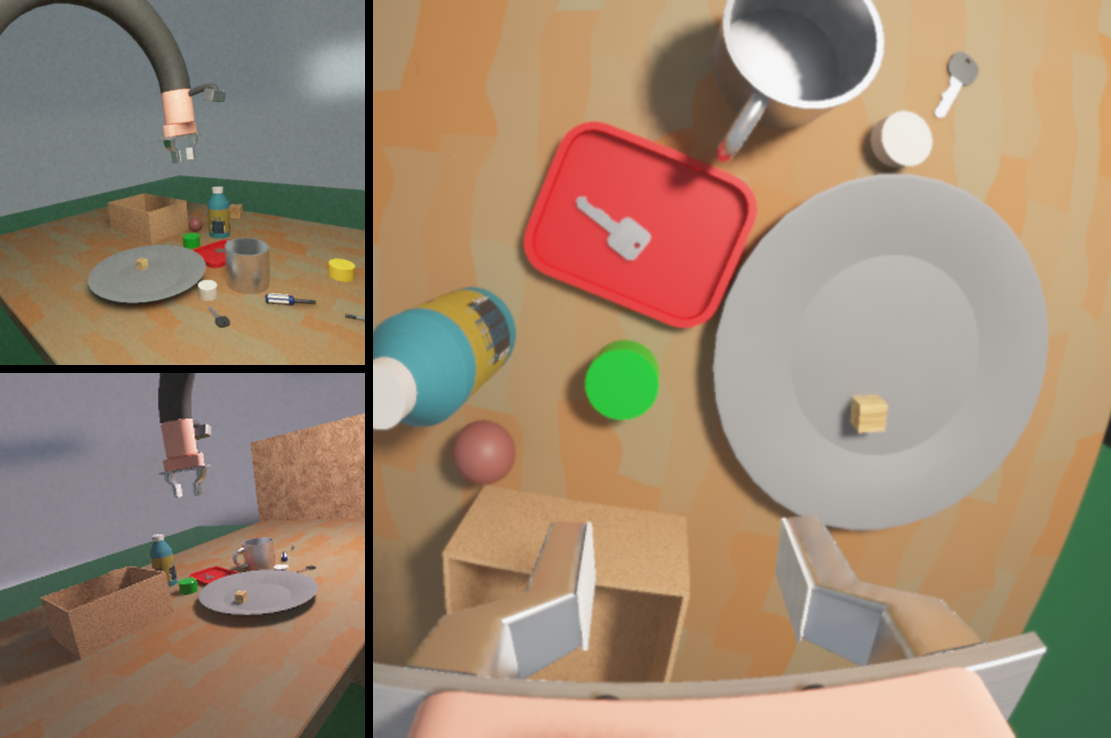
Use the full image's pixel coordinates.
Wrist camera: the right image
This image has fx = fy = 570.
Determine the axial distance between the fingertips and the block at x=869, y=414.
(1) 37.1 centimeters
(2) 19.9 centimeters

(2) 19.9 centimeters

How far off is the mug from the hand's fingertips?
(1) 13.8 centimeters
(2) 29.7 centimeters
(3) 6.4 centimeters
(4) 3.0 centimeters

(2) 29.7 centimeters

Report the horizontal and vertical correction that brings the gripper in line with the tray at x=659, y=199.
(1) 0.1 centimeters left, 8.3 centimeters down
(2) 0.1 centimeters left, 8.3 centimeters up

(2) 0.1 centimeters left, 8.3 centimeters up

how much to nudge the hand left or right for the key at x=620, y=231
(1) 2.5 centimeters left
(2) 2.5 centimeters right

(1) 2.5 centimeters left

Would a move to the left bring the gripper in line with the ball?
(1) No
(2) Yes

(2) Yes

